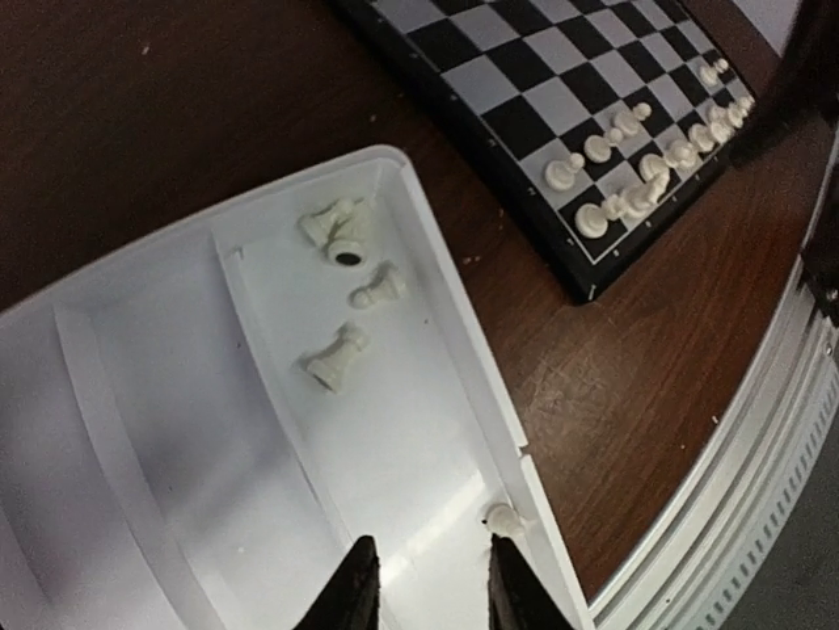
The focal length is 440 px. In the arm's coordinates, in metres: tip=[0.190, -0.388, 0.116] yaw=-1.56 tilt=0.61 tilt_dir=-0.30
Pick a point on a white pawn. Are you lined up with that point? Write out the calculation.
White pawn: at (388, 288)
Spot straight below the gripper: (388, 479)
Error right in the picture ≈ -0.001 m
Error up in the picture ≈ 0.087 m
Picture right, in the arm's axes = (cos(yaw), sin(yaw)) = (cos(-1.56), sin(-1.56)) = (0.011, -1.000)
Picture up, in the arm's axes = (-sin(yaw), cos(yaw)) = (1.000, 0.011)
Move = error right × picture right + error up × picture up = -0.001 × (0.011, -1.000) + 0.087 × (1.000, 0.011) = (0.087, 0.002) m
Target = tip + move = (0.190, -0.388) + (0.087, 0.002) = (0.277, -0.386) m
Length of the move = √(0.087² + 0.002²) = 0.087 m
Lined up (within 0.02 m)? 0.087 ≥ 0.02, so no
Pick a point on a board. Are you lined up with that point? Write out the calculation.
Board: at (519, 78)
Spot straight below the gripper: (388, 479)
Error right in the picture ≈ 0.065 m
Error up in the picture ≈ 0.208 m
Picture right, in the arm's axes = (cos(yaw), sin(yaw)) = (cos(-1.56), sin(-1.56)) = (0.011, -1.000)
Picture up, in the arm's axes = (-sin(yaw), cos(yaw)) = (1.000, 0.011)
Move = error right × picture right + error up × picture up = 0.065 × (0.011, -1.000) + 0.208 × (1.000, 0.011) = (0.209, -0.063) m
Target = tip + move = (0.190, -0.388) + (0.209, -0.063) = (0.399, -0.451) m
Length of the move = √(0.209² + (-0.063)²) = 0.218 m
Lined up (within 0.02 m)? 0.218 ≥ 0.02, so no
